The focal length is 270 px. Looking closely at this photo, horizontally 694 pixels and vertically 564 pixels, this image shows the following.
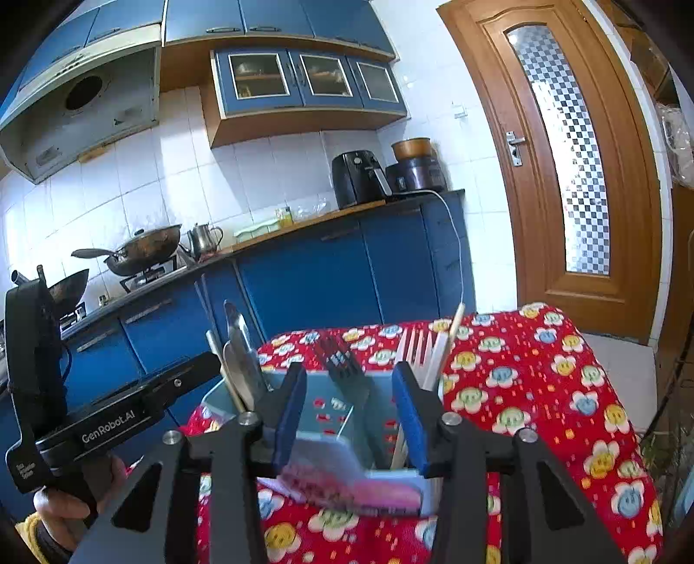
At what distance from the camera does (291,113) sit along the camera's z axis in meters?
0.952

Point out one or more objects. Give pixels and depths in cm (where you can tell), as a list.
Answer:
- wooden door (577, 174)
- wok (143, 252): 66.1 cm
- kettle (204, 239): 99.3 cm
- white stick (438, 360): 15.4 cm
- caddy (330, 408): 21.6 cm
- air fryer (358, 178): 114.8 cm

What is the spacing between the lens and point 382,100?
1192mm

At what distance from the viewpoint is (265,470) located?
0.210ft

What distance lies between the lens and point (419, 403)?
89 millimetres

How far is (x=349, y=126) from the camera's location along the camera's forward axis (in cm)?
135.3

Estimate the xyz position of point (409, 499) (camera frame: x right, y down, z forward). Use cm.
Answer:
(4.3, 13.9, 14.6)

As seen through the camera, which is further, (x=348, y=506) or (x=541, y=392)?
(x=541, y=392)

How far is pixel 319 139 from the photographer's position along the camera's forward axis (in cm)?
133.7

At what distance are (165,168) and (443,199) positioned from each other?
1339mm

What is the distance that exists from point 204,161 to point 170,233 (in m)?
0.528

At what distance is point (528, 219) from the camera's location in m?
1.069

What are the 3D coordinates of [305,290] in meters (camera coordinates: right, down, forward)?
(-0.138, -0.036, 0.858)

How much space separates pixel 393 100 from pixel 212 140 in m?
1.045

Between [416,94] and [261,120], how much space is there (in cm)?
95.6

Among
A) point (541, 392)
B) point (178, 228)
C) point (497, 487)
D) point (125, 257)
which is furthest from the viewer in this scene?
point (178, 228)

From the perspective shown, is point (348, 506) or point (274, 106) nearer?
point (348, 506)

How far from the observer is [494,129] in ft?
3.232
